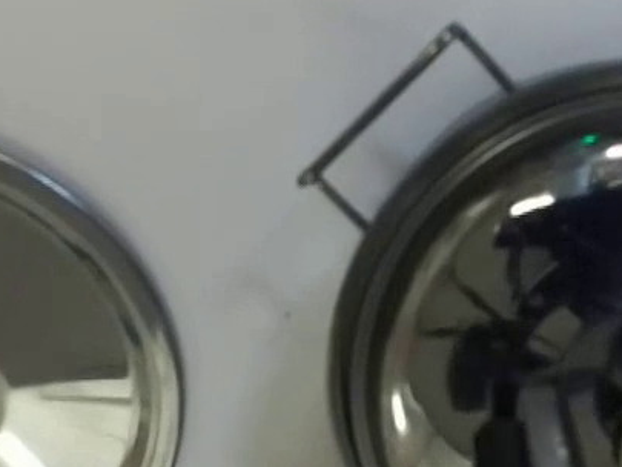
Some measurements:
Identify the one closer to the camera: the spot at (178,89) or the spot at (455,152).
spot at (455,152)
Identify the one closer to the camera: the spot at (561,205) or the spot at (409,69).
spot at (561,205)
What's the depth of the spot at (66,8) in this frame (millimeters)? Leave out the unit.
203
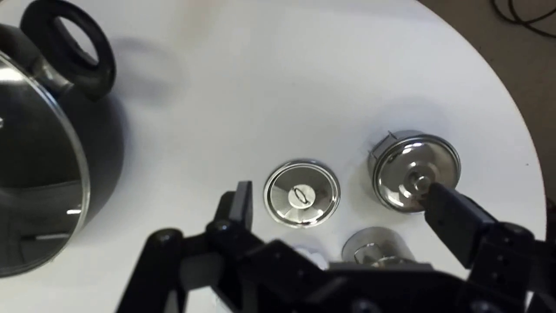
Identify the one closer to the camera: the spot at (256,180) or the spot at (294,52).
spot at (294,52)
Identify the one closer to the camera: the spot at (454,211) or the spot at (414,193).
spot at (454,211)
What's the depth of the spot at (79,113) in this frame (millimeters)? Leave out the unit.
300
